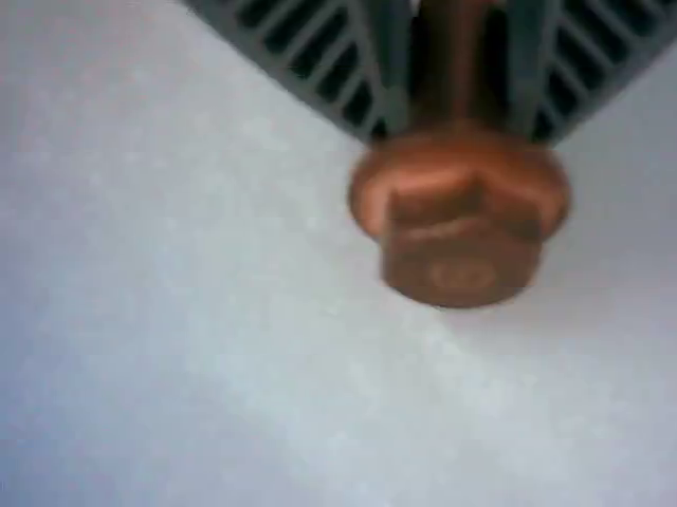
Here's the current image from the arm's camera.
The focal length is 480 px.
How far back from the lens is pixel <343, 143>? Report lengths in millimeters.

119 millimeters

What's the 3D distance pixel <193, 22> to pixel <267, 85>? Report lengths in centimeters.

2.1 centimeters

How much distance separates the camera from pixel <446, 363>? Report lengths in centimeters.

13.9 centimeters

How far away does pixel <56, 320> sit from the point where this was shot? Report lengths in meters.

0.144 meters

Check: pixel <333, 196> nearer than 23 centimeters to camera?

yep

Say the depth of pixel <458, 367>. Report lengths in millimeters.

139 millimeters

